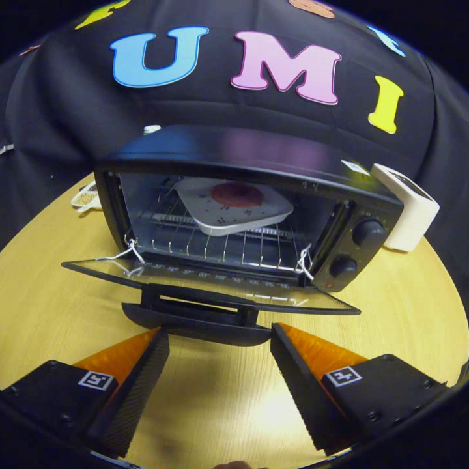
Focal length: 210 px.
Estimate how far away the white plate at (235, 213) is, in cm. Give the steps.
Real span ≈ 16.8 cm
Edge pixels: (184, 204), (289, 215)
Apparent span = √((289 - 184)² + (215 - 204)²) = 106 px
Depth = focal length × real span / apparent span = 210 × 16.8 / 106 = 33.3 cm
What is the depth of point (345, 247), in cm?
21.8
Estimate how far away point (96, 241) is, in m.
0.350
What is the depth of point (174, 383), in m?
0.185
